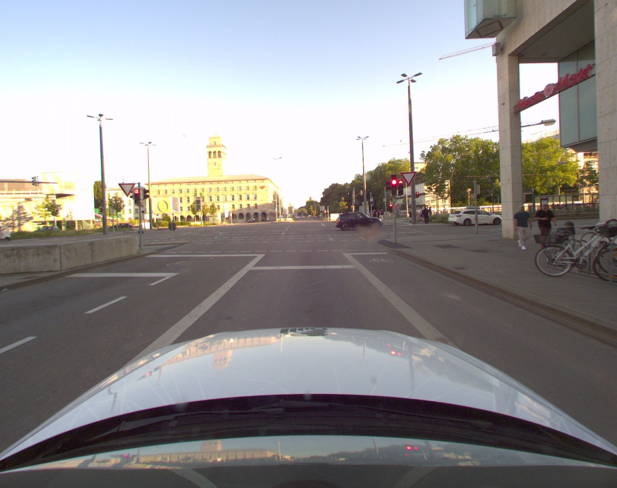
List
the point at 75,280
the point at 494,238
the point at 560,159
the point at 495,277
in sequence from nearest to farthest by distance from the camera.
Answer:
the point at 495,277
the point at 75,280
the point at 494,238
the point at 560,159

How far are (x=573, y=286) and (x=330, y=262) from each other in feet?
19.4

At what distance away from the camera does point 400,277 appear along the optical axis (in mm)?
7370

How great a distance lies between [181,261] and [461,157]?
85.6 meters

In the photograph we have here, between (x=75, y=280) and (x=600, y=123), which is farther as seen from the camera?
(x=600, y=123)

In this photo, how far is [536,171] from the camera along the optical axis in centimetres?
7126

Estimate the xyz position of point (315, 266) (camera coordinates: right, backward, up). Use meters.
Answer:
(0.22, -9.24, -0.67)

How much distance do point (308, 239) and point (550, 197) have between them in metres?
55.7

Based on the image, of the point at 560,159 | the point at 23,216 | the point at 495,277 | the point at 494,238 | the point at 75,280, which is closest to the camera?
the point at 495,277

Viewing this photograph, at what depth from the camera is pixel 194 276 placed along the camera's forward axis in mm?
7917

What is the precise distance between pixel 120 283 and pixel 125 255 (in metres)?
4.90

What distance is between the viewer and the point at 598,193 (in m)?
10.5

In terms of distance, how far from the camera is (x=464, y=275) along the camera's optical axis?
716 centimetres

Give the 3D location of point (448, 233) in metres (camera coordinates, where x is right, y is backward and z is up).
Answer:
(9.59, -20.26, 0.75)

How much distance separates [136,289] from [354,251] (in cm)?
855

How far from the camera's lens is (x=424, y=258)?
9.60 metres

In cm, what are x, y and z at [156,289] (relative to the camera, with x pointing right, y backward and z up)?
(-338, -645, -99)

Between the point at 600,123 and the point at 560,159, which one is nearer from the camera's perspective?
the point at 600,123

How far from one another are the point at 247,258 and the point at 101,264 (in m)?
4.78

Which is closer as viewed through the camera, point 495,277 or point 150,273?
point 495,277

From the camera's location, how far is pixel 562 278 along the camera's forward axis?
663 cm

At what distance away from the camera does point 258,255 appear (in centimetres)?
1182

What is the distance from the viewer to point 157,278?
7.67 m
